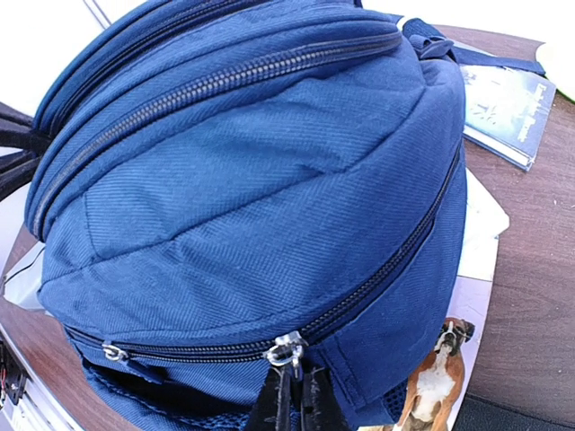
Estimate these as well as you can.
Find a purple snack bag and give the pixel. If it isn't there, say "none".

none

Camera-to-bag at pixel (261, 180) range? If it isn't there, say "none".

3.4 inches.

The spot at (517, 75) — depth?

10.9 inches.

